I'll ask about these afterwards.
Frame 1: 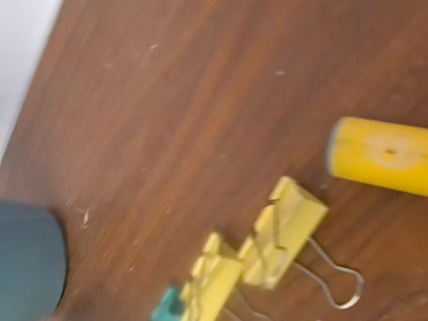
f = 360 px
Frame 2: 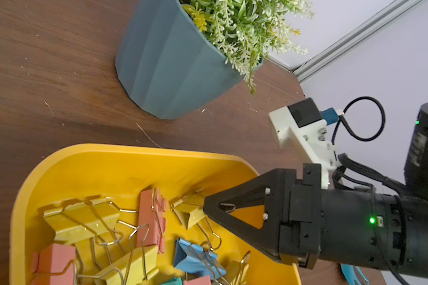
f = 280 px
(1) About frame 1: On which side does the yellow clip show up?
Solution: right
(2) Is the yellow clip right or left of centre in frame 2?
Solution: left
